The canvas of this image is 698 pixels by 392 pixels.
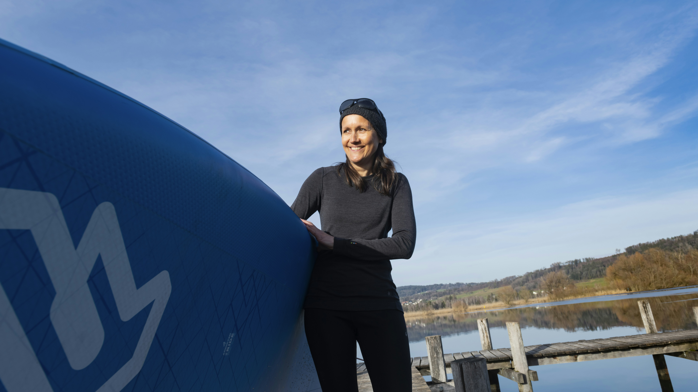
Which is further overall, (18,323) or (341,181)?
(341,181)

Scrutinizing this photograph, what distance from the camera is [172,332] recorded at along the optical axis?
2.72 ft

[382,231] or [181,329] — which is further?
[382,231]

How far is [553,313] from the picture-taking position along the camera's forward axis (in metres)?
35.3

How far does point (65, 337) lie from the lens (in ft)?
2.08

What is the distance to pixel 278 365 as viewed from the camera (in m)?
1.29

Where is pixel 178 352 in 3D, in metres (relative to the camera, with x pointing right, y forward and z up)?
(-0.38, 0.85, -0.35)

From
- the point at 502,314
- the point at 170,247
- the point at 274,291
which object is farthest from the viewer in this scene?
the point at 502,314

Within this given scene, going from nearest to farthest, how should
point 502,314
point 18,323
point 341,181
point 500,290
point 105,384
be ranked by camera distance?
1. point 18,323
2. point 105,384
3. point 341,181
4. point 502,314
5. point 500,290

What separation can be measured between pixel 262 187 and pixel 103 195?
52 cm

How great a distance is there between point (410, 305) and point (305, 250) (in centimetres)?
7595

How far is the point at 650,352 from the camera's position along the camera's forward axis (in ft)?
25.2

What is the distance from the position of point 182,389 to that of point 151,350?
154 millimetres

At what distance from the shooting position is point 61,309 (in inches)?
24.6

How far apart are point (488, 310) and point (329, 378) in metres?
59.0

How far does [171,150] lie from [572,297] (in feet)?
202

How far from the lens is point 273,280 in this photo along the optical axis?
1193 mm

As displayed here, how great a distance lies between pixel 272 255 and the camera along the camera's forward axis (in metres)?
1.19

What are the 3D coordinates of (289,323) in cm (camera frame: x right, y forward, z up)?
(-20, 131, -44)

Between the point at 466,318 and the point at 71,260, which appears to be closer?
the point at 71,260

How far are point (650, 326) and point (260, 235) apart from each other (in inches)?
427

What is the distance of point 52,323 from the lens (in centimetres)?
62

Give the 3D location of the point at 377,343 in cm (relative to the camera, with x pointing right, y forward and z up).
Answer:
(9, 120, -46)
